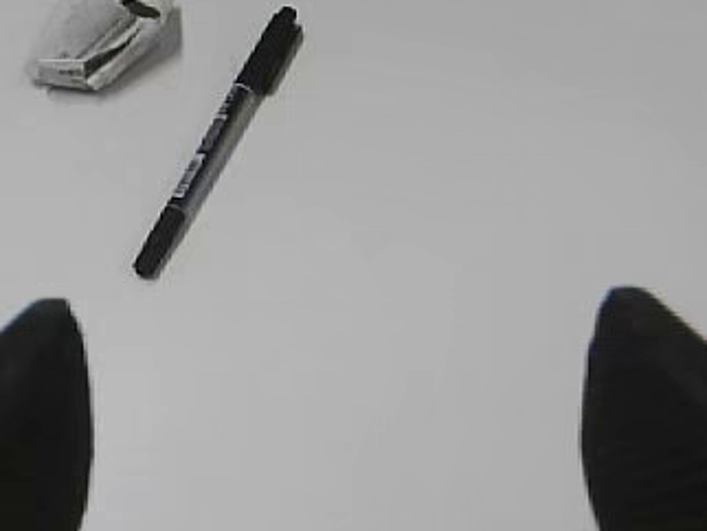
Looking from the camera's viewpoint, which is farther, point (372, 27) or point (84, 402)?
point (372, 27)

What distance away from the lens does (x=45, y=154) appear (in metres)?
0.424

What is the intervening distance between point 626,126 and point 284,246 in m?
0.149

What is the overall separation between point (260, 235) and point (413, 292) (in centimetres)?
6.2

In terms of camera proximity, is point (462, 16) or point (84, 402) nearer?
point (84, 402)

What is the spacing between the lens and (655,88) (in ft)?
1.464

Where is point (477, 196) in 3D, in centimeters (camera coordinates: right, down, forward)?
(4.8, -2.7, 41.6)

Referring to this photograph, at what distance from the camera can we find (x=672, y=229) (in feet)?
1.345

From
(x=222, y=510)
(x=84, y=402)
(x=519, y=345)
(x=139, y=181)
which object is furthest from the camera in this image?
(x=139, y=181)

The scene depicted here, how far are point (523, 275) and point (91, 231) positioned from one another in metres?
0.162

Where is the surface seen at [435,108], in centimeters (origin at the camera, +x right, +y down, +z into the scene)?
(3.4, -6.4, 43.9)

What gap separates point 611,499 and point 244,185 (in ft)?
1.027

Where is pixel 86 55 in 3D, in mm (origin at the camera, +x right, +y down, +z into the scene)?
(-108, -85, 430)

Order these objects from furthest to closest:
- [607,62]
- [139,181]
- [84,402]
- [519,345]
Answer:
[607,62]
[139,181]
[519,345]
[84,402]

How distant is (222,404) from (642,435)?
0.276 m

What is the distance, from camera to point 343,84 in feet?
1.460

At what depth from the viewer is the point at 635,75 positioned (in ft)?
1.475

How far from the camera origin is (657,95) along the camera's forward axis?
44.4 cm

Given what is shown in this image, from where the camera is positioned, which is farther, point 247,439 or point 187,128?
point 187,128

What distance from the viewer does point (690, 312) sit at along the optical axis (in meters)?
0.392

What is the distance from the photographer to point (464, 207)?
1.355 ft

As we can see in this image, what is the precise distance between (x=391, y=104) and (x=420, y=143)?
23mm

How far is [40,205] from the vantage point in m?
0.411
